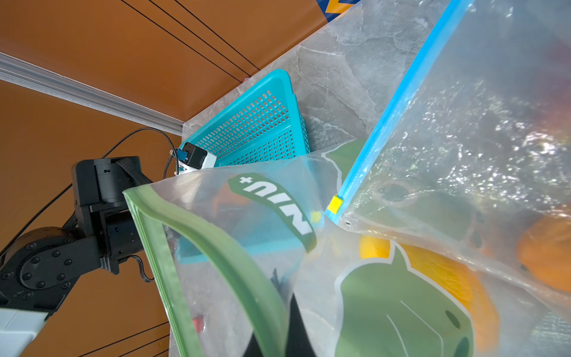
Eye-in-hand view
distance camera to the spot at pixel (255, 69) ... 54.4cm.
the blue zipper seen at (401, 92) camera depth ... 13.2cm.
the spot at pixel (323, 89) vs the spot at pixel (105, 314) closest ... The spot at pixel (323, 89).
